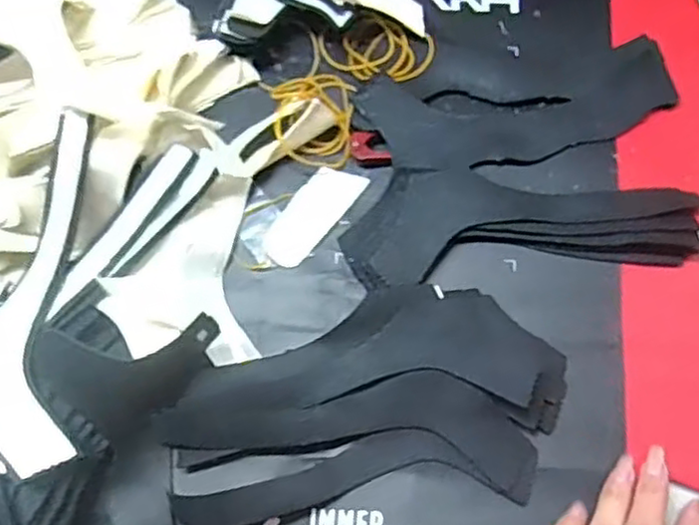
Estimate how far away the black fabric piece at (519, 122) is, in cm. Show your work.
Edges: (354, 113), (678, 95)
Physical size ≈ 19.4 cm
Size in the image = √((678 − 354)² + (113 − 95)²) = 324 px
Focal length ≈ 700 px
Depth = focal length × physical size ÷ size in the image = 700 × 19.4 ÷ 324 = 41.9 cm
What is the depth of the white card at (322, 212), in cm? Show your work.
Edges: (348, 172), (271, 262)
Physical size ≈ 6.8 cm
Size in the image = √((348 − 271)² + (262 − 172)²) = 118 px
Depth = focal length × physical size ÷ size in the image = 700 × 6.8 ÷ 118 = 40.3 cm
